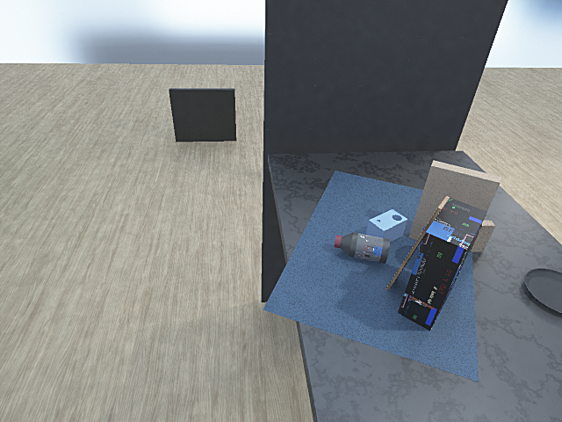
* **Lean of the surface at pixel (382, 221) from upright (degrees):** 88
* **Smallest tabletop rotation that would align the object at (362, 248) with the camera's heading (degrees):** 77
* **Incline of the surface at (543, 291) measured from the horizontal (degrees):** 0
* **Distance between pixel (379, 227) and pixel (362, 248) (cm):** 8.6
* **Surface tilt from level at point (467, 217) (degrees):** 0
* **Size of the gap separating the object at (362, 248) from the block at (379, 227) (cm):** 1.4
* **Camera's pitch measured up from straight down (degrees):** 53
